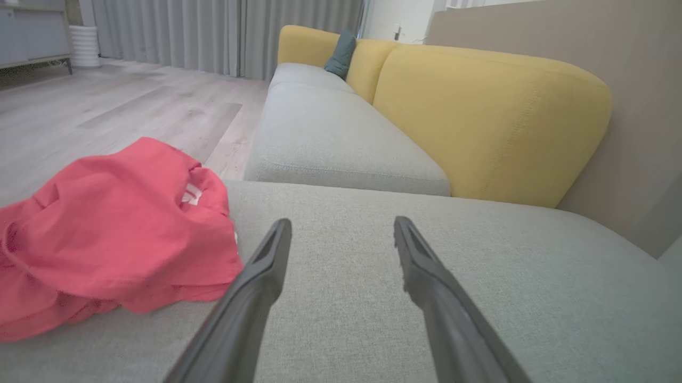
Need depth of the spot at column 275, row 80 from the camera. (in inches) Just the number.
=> 65.4
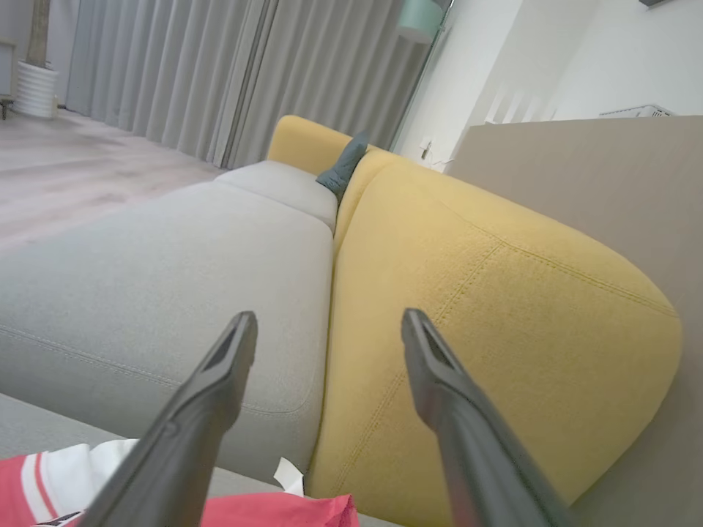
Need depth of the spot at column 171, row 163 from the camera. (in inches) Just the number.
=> 111.8
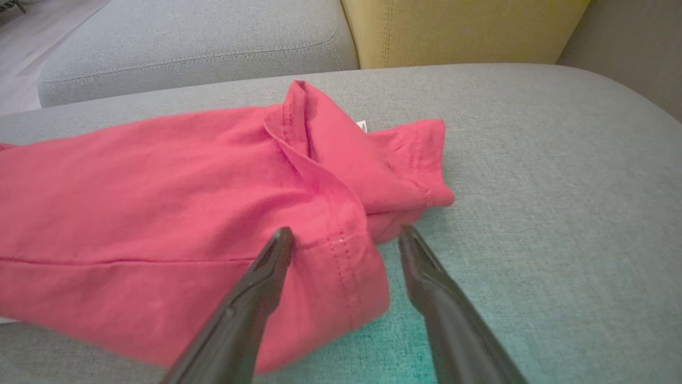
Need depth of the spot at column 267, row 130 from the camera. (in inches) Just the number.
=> 5.8
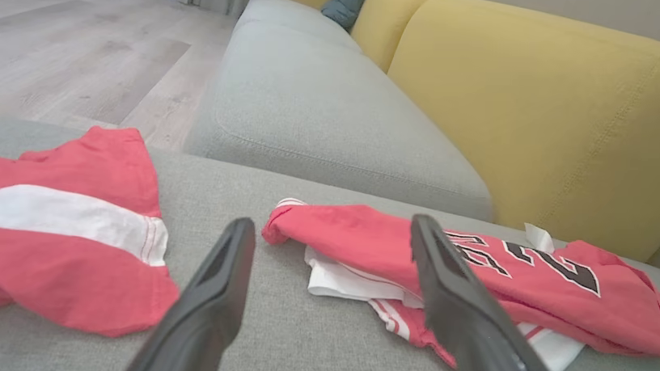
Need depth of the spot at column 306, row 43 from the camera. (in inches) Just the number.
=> 49.8
